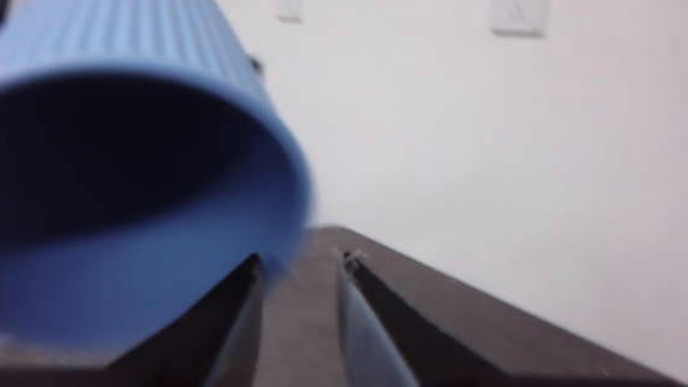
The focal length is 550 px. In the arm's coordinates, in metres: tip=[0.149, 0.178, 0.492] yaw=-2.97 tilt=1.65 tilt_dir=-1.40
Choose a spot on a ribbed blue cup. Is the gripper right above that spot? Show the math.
Ribbed blue cup: at (105, 162)
Where the gripper would land: (312, 292)
Offset right in the image ~ -0.071 m
Offset up in the image ~ 0.074 m
Image right, in the arm's axes = (cos(yaw), sin(yaw)) = (cos(-2.97), sin(-2.97)) = (-0.985, -0.171)
Image up, in the arm's axes = (-sin(yaw), cos(yaw)) = (0.171, -0.985)
Move = offset right * image right + offset up * image up = -0.071 * (-0.985, -0.171) + 0.074 * (0.171, -0.985) = (0.083, -0.061) m
New position = tip + move = (0.149, 0.178) + (0.083, -0.061) = (0.232, 0.117) m
Distance to move = sqrt(0.083**2 + (-0.061)**2) = 0.103 m
Lined up (within 0.02 m)? 0.103 >= 0.02, so no
